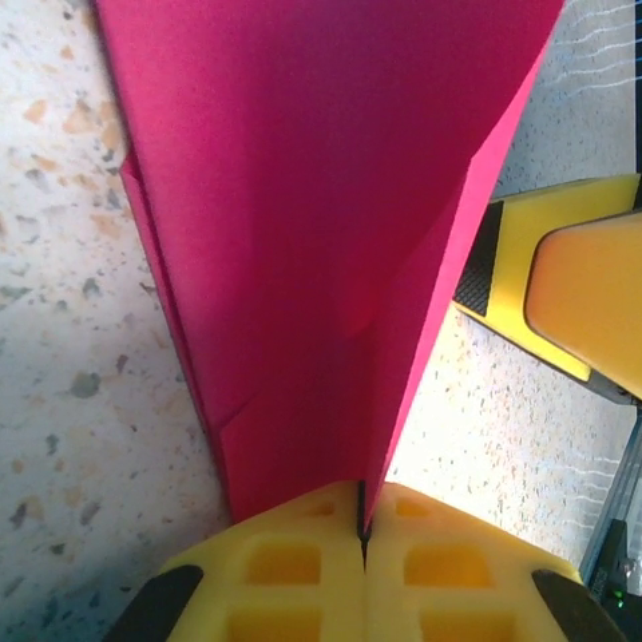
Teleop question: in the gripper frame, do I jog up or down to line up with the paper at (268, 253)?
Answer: up
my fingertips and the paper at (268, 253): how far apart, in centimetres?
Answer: 4.9 cm
